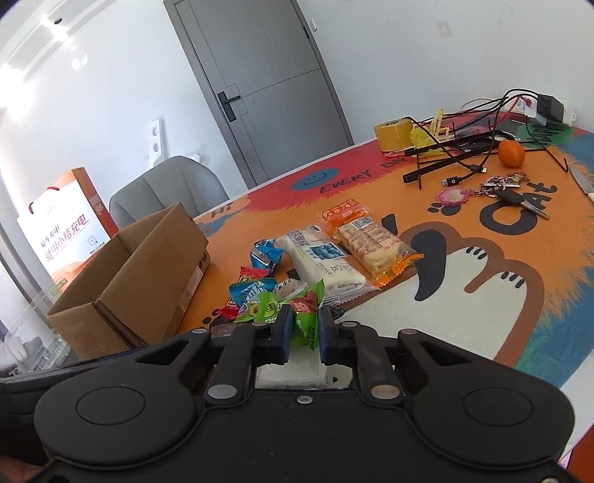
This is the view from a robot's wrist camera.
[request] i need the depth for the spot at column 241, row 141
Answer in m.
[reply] 1.840 metres
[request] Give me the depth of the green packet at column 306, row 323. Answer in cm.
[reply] 12.7 centimetres
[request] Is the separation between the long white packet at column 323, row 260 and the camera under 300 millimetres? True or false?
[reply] True
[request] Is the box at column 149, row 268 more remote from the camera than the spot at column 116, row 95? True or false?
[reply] False
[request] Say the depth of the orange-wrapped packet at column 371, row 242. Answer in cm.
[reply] 24.5 centimetres
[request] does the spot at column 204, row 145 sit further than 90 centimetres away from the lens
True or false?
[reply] True
